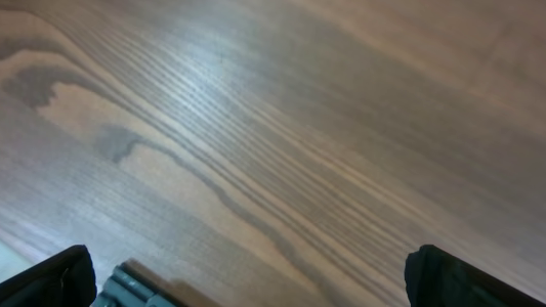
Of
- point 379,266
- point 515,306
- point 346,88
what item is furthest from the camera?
point 346,88

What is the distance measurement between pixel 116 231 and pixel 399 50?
0.38m

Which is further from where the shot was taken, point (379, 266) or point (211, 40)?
point (211, 40)

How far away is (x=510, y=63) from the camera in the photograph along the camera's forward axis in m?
0.38

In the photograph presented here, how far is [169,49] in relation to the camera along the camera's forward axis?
0.39 m

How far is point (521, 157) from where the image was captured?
0.37 metres

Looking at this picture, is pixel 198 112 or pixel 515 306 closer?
pixel 515 306

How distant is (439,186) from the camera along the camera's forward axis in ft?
1.20

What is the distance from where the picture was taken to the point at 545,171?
0.37 metres

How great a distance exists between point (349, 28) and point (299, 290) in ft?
0.98

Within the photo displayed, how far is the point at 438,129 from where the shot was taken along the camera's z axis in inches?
14.75

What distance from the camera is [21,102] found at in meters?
0.38

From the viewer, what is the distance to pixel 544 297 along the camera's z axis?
352 millimetres

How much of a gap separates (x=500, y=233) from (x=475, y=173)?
66mm

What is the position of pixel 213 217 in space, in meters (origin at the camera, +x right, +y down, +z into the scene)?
(-0.065, 0.070, 0.363)

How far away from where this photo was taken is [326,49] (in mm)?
388

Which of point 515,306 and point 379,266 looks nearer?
point 515,306

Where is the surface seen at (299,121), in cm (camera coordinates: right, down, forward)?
(3.0, -3.6, 37.6)

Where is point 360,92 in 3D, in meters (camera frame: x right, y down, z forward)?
(0.098, -0.069, 0.381)

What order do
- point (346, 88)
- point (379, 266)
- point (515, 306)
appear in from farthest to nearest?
1. point (346, 88)
2. point (379, 266)
3. point (515, 306)

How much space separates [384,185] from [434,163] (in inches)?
2.38

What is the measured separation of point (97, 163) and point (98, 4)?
0.20m

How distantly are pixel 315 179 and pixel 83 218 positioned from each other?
26.3 centimetres
